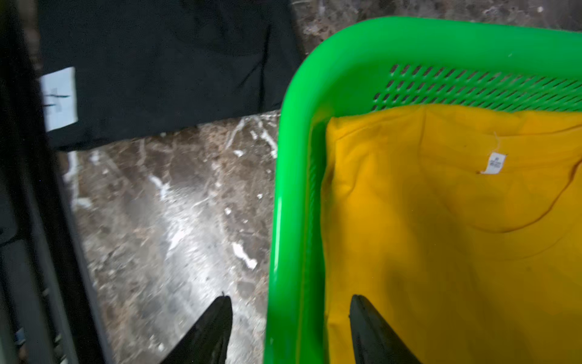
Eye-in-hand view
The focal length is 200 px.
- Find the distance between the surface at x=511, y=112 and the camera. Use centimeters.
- About 15.7 centimeters.
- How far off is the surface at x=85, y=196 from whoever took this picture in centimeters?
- About 19.5 centimeters.
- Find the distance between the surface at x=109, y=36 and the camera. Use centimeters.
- About 18.6 centimeters.
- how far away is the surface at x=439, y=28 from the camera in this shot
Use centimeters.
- About 11.2 centimeters.
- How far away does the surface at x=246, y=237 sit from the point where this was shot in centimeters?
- About 19.6 centimeters.
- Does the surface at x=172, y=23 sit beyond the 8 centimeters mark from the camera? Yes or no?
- Yes.
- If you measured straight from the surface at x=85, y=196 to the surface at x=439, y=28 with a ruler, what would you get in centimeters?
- About 30.3 centimeters.
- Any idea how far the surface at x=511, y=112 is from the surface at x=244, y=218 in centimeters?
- About 23.3 centimeters.
